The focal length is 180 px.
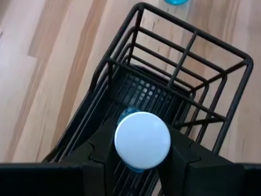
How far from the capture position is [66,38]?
19.3cm

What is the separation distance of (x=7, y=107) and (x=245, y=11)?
0.950 feet

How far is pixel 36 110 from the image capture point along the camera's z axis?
173 mm

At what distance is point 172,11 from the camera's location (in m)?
0.211

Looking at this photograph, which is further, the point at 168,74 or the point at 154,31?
the point at 154,31

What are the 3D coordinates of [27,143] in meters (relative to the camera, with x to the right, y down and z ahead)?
(-0.101, 0.045, 0.166)

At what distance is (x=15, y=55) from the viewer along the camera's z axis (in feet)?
0.603

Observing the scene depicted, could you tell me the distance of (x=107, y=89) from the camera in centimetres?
17.0

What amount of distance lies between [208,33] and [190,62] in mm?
44

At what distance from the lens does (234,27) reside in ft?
0.696

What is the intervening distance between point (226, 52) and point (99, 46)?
0.142 m

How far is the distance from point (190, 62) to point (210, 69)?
0.023m

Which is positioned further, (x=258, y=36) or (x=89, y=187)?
(x=258, y=36)

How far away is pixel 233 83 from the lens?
197 millimetres

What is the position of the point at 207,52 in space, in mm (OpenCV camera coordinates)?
(86, -51, 203)

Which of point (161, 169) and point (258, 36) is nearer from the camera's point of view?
point (161, 169)

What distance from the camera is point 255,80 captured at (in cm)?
20.0
